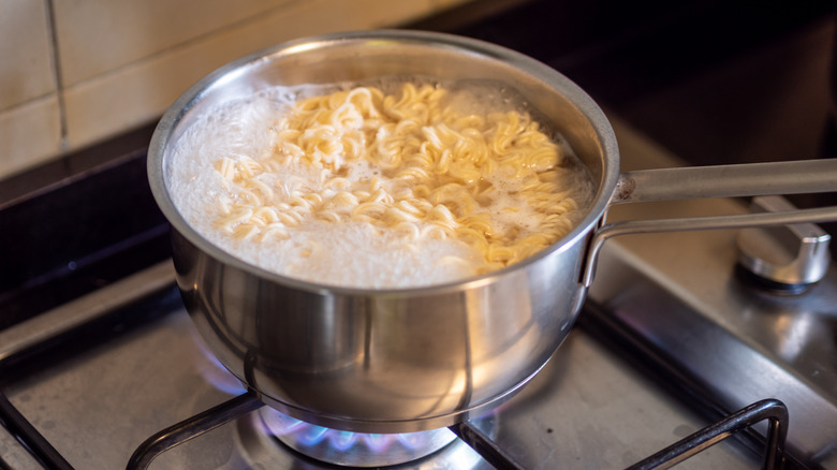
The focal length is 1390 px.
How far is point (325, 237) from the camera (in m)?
0.50
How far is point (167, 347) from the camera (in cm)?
57.4
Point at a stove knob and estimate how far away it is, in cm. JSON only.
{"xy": [783, 250], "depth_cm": 58.7}
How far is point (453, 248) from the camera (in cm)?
49.6
